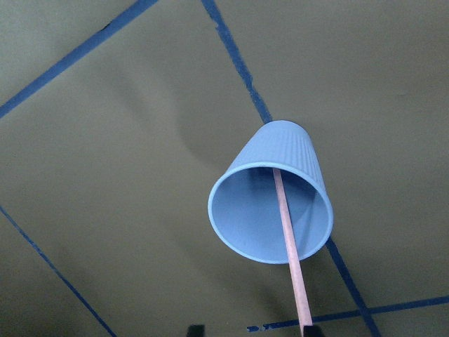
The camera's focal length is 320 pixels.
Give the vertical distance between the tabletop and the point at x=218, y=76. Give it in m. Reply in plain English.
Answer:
Its height is 0.000 m.
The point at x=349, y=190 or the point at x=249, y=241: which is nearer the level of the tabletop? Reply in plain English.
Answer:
It's the point at x=349, y=190.
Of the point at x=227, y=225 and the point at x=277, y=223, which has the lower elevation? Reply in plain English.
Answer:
The point at x=277, y=223 is lower.
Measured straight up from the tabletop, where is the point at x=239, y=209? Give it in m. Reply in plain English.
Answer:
Its height is 0.076 m.
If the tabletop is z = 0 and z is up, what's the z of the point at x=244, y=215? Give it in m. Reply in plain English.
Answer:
It's 0.076 m up.
